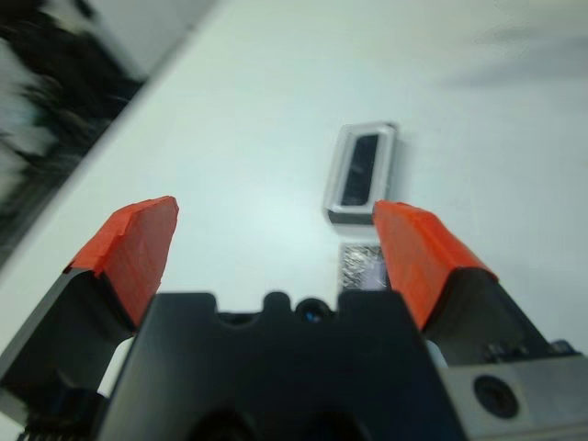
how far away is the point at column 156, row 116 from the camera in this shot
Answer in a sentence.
From the viewpoint of this photo, the point at column 156, row 116 is 66.9 cm away.
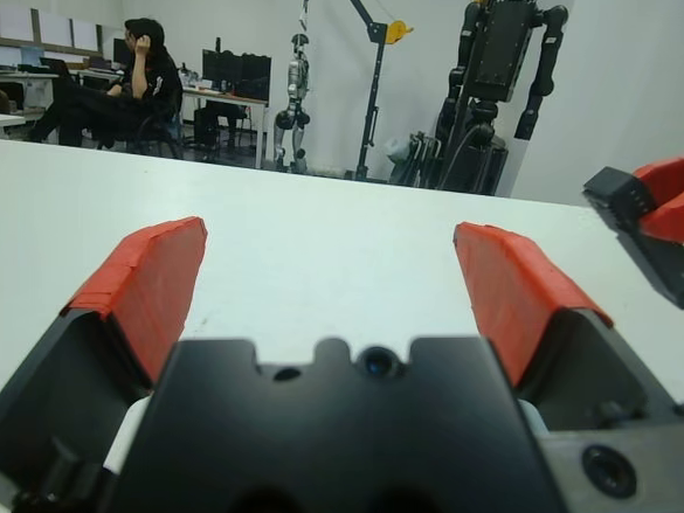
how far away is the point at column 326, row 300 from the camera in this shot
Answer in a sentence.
From the viewpoint of this photo, the point at column 326, row 300 is 29.8 cm away.
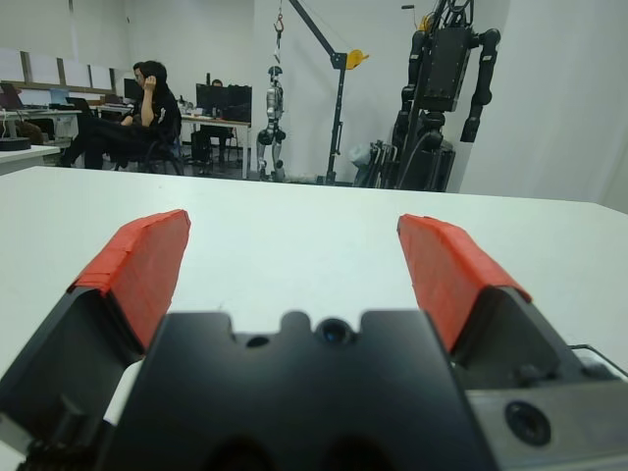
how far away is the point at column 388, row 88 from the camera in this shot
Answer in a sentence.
From the viewpoint of this photo, the point at column 388, row 88 is 303.7 cm away.
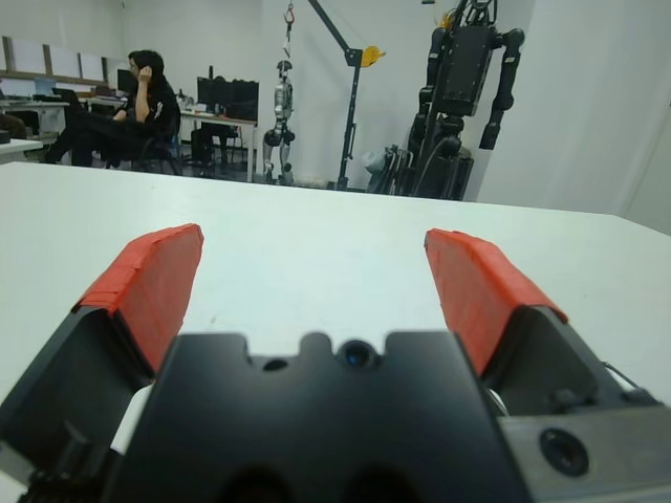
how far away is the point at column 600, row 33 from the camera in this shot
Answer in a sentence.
From the viewpoint of this photo, the point at column 600, row 33 is 208.6 cm away.
